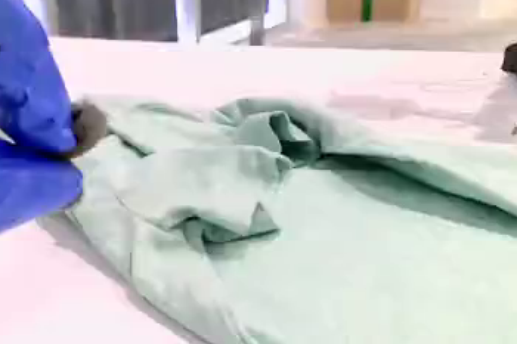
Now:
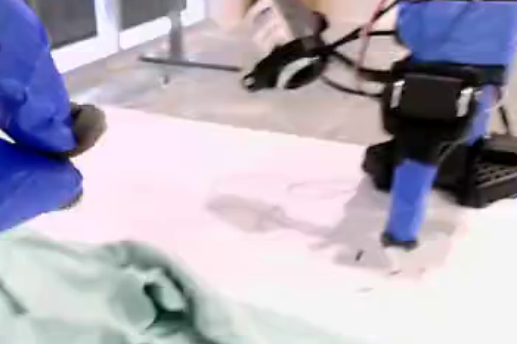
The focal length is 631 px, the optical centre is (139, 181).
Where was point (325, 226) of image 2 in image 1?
[466, 112]
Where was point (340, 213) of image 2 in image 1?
[481, 102]
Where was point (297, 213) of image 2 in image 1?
[431, 105]
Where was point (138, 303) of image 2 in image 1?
[270, 153]
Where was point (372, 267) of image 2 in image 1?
out of view
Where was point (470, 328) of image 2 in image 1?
out of view
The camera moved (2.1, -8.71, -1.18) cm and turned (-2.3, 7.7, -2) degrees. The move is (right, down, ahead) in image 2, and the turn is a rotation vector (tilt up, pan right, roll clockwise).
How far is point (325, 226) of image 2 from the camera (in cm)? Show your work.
In image 1: (466, 112)
Lens distortion: too large to triangulate
Depth ~ 40.9 cm
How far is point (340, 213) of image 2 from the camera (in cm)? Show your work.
In image 1: (481, 102)
Lens distortion: too large to triangulate
Depth ~ 42.8 cm
